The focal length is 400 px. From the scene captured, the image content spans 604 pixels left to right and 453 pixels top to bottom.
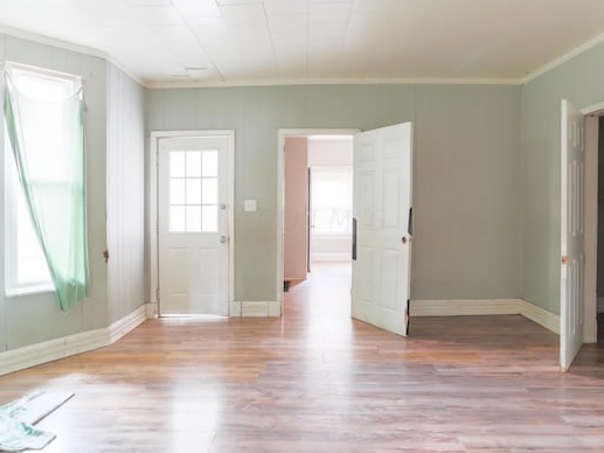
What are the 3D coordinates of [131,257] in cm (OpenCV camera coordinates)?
(-182, 33, 428)

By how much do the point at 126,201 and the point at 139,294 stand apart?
1084 millimetres

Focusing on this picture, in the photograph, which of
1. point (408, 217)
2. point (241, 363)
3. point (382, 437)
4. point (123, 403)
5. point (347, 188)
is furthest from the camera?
point (347, 188)

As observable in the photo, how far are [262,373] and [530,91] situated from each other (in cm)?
402

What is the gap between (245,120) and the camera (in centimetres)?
456

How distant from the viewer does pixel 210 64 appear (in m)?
4.00

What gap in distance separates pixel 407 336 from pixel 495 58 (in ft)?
9.38

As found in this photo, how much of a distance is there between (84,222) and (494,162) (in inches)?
168

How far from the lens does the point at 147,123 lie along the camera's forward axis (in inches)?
181

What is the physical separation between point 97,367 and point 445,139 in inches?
161

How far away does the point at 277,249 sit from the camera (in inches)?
182

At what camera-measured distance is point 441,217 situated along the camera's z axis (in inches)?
177

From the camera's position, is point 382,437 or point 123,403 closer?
point 382,437

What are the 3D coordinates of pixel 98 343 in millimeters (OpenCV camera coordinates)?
(-1858, 1072, 3692)

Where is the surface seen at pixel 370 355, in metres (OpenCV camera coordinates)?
(0.59, 1.10, 3.40)

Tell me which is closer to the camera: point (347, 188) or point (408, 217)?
point (408, 217)

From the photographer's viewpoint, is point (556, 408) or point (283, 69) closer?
point (556, 408)

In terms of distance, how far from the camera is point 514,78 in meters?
4.36

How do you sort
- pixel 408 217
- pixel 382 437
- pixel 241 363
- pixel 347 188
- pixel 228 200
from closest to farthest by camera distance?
pixel 382 437
pixel 241 363
pixel 408 217
pixel 228 200
pixel 347 188

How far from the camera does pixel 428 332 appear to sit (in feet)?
13.2

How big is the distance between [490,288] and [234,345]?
2.95 m

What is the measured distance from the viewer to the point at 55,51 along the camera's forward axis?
11.1 feet

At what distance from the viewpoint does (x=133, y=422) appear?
2.40 meters
